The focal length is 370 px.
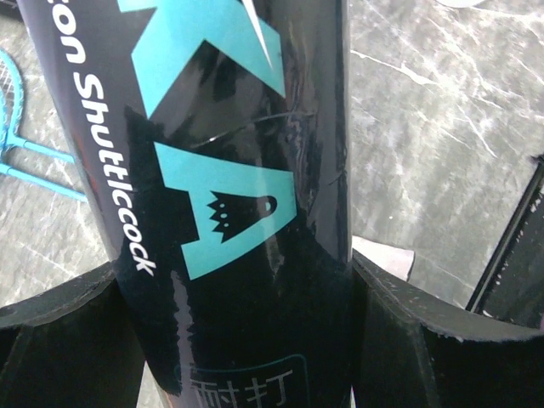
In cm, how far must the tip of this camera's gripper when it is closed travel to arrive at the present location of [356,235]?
17.9

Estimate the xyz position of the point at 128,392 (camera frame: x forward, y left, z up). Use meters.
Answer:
(0.112, 0.044, -0.058)

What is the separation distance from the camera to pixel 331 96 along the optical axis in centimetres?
7.4

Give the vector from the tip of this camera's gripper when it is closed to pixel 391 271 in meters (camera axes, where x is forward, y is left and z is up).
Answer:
(0.126, -0.098, -0.032)

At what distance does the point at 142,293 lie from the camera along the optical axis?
0.278 feet

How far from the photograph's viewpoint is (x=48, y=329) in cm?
7.0

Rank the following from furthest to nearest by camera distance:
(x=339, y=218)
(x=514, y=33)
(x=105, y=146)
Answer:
(x=514, y=33)
(x=339, y=218)
(x=105, y=146)

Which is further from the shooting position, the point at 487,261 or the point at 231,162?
the point at 487,261

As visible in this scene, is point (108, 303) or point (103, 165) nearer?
point (103, 165)

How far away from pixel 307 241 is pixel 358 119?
27.1 centimetres

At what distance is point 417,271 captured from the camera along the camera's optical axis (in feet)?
0.969

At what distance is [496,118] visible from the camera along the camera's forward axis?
1.012 ft

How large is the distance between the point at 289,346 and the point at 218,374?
1.8cm

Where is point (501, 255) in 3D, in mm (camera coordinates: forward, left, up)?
(287, -179, -40)

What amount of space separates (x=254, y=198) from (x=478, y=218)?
281 mm

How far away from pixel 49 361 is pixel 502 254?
1.022ft

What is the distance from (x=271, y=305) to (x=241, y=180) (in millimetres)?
31

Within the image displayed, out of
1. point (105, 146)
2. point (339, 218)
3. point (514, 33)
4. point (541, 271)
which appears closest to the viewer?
point (105, 146)

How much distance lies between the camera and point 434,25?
0.334m

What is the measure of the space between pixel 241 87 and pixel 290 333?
57 mm

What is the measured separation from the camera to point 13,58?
0.412 metres

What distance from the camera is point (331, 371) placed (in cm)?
10.2

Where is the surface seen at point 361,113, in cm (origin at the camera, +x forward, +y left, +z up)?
(32.9, -8.0, 8.1)

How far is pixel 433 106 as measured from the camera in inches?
12.58

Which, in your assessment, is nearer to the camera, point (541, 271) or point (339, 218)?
point (339, 218)

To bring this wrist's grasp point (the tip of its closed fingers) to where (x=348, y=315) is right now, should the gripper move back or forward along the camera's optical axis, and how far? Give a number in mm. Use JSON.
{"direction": "back", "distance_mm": 44}

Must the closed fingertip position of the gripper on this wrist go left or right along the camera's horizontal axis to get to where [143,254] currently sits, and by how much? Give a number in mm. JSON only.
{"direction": "left", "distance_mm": 19}
